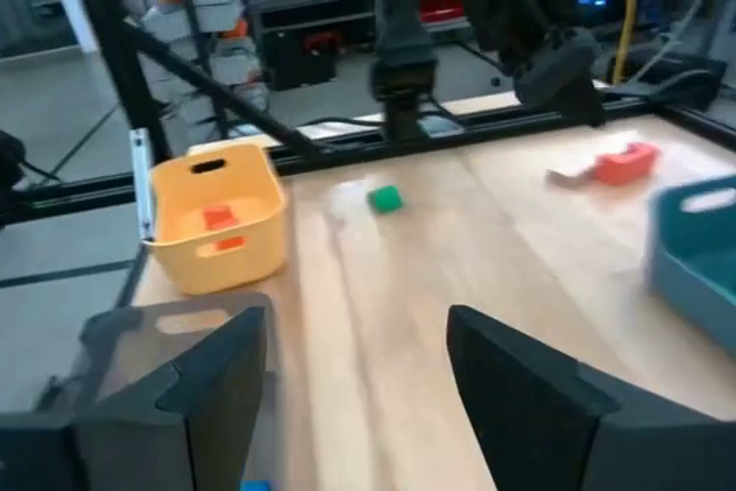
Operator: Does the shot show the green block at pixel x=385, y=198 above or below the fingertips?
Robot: above
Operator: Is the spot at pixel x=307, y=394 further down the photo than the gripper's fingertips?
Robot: yes
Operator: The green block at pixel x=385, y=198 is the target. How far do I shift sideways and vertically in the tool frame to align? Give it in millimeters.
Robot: right 75 millimeters, then down 75 millimeters
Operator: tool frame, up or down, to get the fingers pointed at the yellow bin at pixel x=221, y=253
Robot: down
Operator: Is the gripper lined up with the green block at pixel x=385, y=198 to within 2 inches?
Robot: no
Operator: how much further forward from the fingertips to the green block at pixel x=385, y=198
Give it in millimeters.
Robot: around 416 millimeters
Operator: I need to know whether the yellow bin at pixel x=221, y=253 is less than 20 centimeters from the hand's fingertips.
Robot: no
